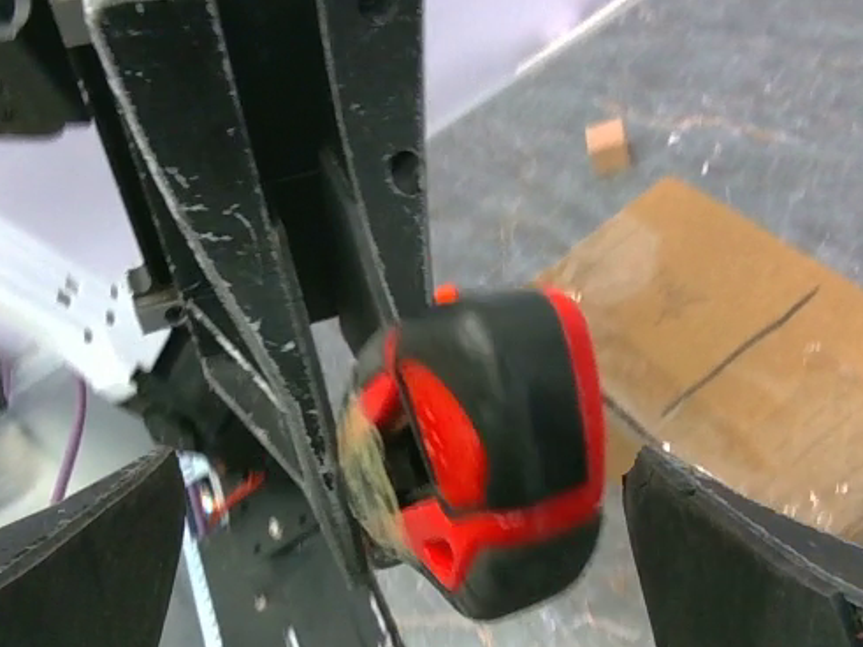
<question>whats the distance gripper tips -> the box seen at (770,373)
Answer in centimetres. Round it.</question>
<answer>23 cm.</answer>
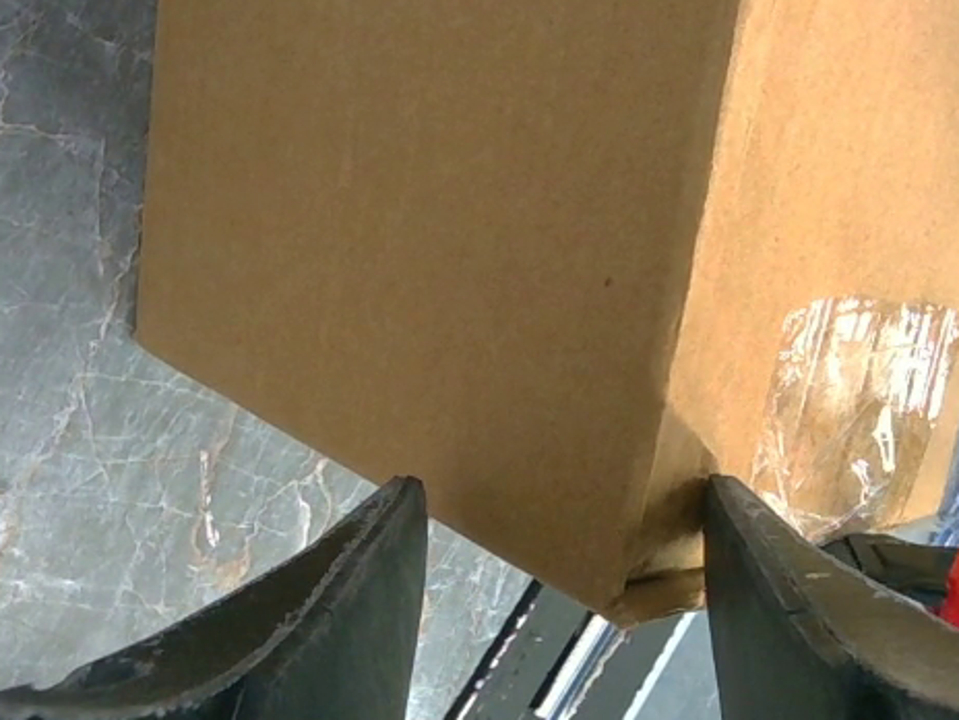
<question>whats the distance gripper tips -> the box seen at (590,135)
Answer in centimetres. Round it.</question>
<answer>6 cm.</answer>
